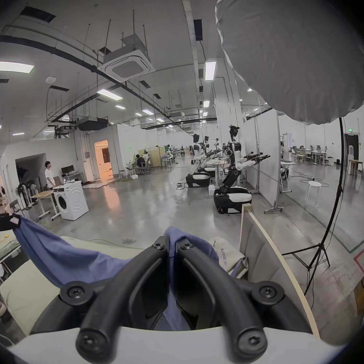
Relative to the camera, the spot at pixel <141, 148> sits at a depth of 280.5 inches.
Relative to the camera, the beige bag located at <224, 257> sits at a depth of 29.5 inches.
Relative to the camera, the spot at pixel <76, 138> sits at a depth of 230.8 inches.
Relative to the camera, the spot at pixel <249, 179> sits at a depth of 142.2 inches.
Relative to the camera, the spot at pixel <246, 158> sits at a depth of 88.2 inches.
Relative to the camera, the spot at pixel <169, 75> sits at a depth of 202.5 inches.
